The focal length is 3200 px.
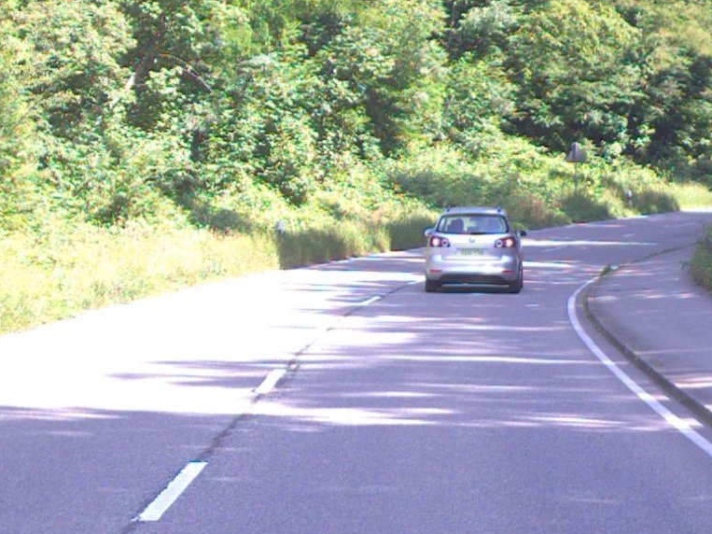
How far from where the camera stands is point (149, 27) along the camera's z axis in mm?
64355

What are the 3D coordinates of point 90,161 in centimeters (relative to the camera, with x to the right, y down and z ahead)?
(-538, -211, 6507)

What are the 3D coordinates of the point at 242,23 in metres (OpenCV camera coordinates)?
(-2.75, -5.83, 77.32)

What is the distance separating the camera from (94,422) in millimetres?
24296

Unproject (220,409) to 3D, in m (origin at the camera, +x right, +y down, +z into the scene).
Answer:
(-1.10, 1.15, 25.92)

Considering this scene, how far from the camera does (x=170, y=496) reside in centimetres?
1821

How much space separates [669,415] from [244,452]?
5.20 m

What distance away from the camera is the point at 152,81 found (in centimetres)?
6670

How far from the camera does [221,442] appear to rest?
22.6 meters

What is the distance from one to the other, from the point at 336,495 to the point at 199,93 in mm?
56283

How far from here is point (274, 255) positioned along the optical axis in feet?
219

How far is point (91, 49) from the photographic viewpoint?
64.0 meters

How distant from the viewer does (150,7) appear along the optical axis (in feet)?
221

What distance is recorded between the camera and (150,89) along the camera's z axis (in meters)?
66.3
